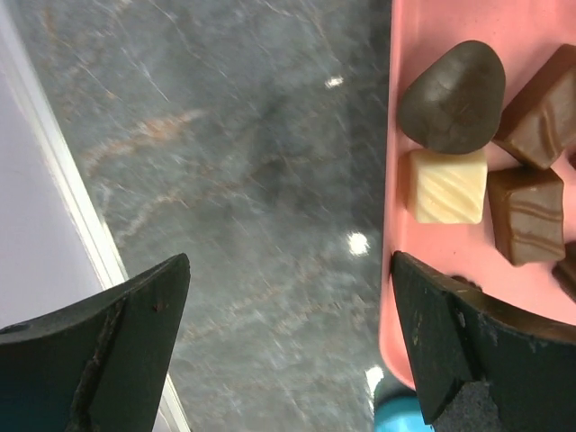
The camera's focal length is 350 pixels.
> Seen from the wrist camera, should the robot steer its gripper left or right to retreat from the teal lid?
left
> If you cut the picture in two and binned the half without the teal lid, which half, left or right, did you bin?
left
